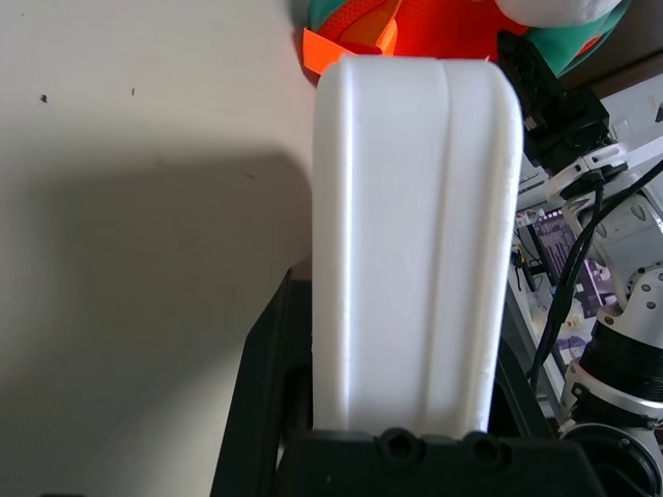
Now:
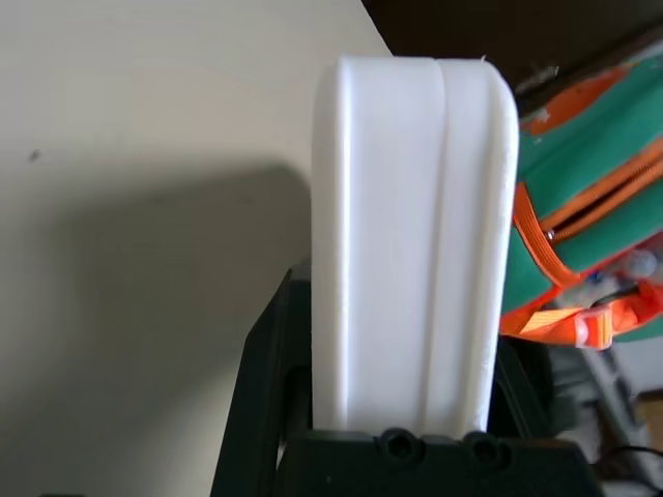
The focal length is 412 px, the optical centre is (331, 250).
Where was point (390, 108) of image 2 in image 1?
moved
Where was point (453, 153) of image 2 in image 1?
moved
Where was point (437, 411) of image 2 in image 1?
moved
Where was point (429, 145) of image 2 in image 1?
moved
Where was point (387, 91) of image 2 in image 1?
moved
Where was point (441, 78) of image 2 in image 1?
on the gripper
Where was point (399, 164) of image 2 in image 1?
moved
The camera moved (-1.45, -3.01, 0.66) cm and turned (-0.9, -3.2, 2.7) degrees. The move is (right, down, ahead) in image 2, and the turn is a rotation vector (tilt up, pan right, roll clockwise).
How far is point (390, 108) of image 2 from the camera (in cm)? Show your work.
Match in image 1: it moved, so can't triangulate
Depth ~ 5.9 cm
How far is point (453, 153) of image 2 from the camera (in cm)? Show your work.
Match in image 1: it moved, so can't triangulate
Depth ~ 6.1 cm
